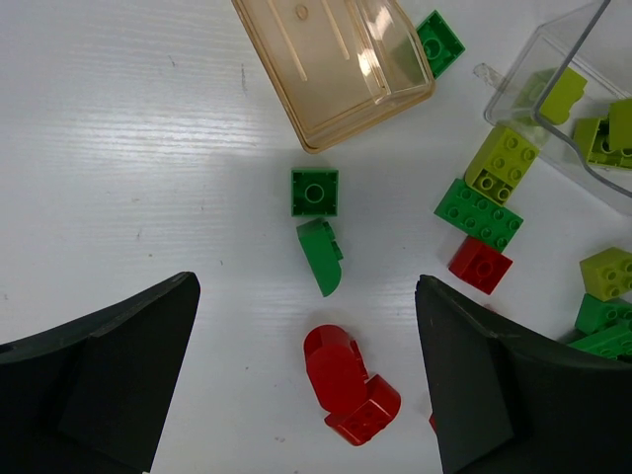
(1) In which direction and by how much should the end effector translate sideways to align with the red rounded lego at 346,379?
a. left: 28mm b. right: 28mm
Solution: b.
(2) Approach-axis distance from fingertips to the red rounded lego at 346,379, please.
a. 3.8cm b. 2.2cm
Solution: b.
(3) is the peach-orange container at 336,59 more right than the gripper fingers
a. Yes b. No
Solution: a.
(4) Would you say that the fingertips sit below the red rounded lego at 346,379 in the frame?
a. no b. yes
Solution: a.
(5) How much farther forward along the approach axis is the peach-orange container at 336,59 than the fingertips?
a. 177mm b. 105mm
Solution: a.
